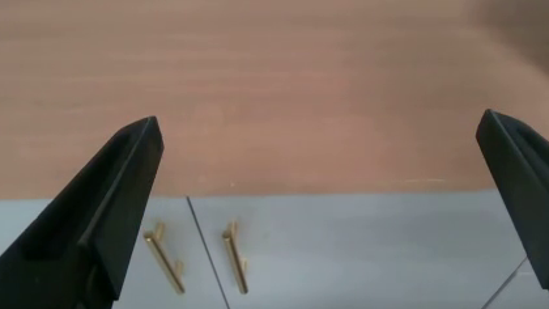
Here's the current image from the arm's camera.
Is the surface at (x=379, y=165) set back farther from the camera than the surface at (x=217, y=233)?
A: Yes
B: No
B
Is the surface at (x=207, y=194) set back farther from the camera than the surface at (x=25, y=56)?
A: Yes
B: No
B
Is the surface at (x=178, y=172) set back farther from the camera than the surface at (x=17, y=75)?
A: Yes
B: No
B
